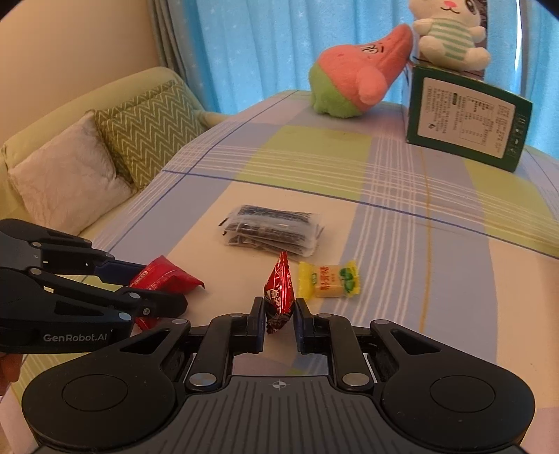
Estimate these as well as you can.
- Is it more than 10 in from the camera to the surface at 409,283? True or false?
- false
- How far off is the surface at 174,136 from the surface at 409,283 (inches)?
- Around 38.9 in.
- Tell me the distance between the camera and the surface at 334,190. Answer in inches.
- The surface at 334,190 sits about 10.8 in away.
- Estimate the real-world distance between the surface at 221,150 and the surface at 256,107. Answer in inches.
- Roughly 8.3 in.
